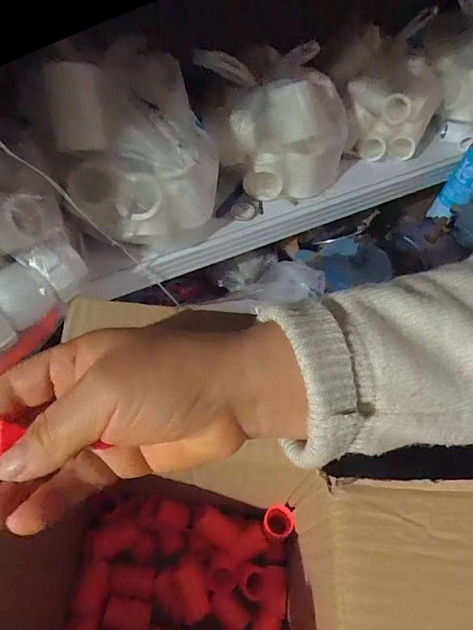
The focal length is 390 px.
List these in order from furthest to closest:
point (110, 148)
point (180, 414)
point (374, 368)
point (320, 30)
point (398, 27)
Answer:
1. point (398, 27)
2. point (320, 30)
3. point (110, 148)
4. point (374, 368)
5. point (180, 414)

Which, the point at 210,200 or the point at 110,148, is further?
the point at 210,200

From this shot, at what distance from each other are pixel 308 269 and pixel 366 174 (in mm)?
350

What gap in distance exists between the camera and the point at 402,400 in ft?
0.593

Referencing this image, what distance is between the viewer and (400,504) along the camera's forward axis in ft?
0.680

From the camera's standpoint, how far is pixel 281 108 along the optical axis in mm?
590

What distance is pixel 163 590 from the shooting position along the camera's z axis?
0.318 meters

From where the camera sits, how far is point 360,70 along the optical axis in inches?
31.88

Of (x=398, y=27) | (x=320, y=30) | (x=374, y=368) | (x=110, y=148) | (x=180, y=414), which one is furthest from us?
(x=398, y=27)

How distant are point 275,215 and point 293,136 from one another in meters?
0.124

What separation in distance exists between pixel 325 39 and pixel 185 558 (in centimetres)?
71.0

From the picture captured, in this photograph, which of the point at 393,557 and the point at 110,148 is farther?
the point at 110,148

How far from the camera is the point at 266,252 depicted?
763 mm

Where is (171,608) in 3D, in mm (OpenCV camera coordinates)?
(-51, 232, 309)

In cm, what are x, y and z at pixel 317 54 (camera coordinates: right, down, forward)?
(13.5, -43.5, 65.0)

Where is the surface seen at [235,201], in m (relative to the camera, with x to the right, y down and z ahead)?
(-0.002, -0.188, 0.645)

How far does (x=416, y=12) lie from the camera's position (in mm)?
786

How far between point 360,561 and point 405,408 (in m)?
0.084

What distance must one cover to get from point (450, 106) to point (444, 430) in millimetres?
890

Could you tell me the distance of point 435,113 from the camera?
818mm

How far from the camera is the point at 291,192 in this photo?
66.6 cm

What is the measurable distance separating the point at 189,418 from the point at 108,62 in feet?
1.595

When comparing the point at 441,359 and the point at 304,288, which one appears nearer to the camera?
the point at 441,359
